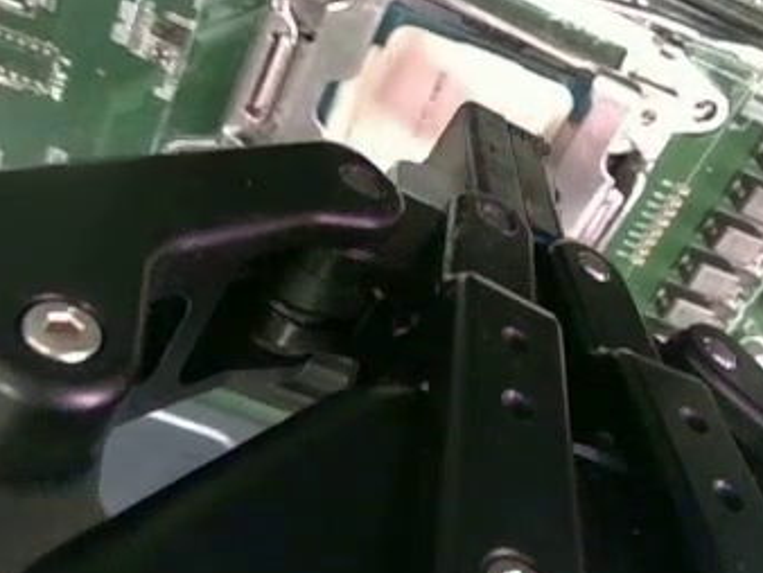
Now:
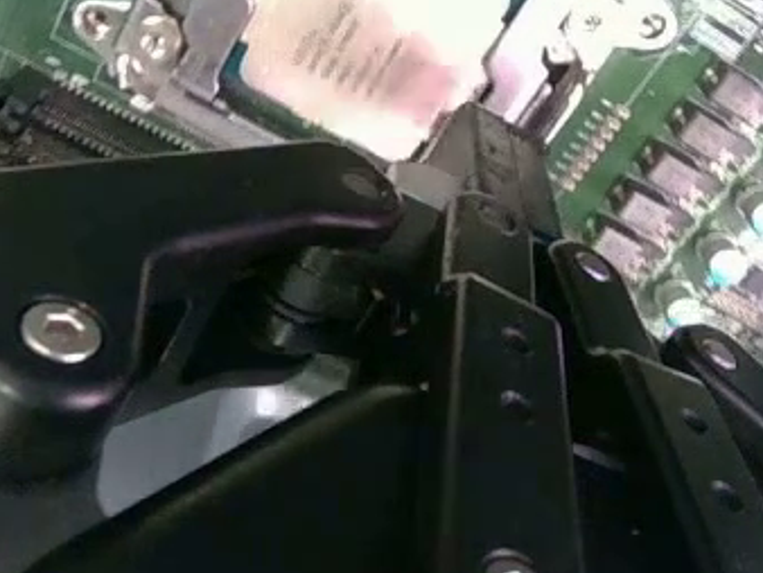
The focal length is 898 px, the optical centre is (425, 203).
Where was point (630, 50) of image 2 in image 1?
[686, 134]
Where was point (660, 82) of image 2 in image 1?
[717, 158]
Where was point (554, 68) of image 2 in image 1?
[614, 159]
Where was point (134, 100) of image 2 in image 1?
hidden
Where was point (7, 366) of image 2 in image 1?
on the gripper
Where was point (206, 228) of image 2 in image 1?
on the gripper
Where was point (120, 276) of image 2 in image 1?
on the gripper
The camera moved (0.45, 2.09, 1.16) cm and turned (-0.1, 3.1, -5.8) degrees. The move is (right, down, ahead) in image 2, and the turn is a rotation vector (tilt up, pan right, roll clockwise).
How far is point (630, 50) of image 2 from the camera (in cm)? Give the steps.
Same point in image 1: (686, 134)
Lens distortion: small
With the camera's turn undone = (686, 134) rotated by (0.1, -3.1, 5.8) degrees = (640, 157)
Shift in y = 157 - 50 = 107 px
Pixels from centre = 157 - 203 = -46 px
Depth = (focal length * move down - pixels from centre * move ahead) / shift = (898 * 2.09 - (-46) * 1.16) / 107 = (1876.82 - (-53.36)) / 107 = 1930.18 / 107 = 18.0 cm
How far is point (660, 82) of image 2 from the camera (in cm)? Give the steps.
Same point in image 1: (717, 158)
Lens distortion: small
With the camera's turn undone = (717, 158) rotated by (0.1, -3.1, 5.8) degrees = (667, 184)
Shift in y = 184 - 82 = 102 px
Pixels from centre = 184 - 203 = -19 px
Depth = (focal length * move down - pixels from centre * move ahead) / shift = (898 * 2.09 - (-19) * 1.16) / 102 = (1876.82 - (-22.04)) / 102 = 1898.86 / 102 = 18.6 cm
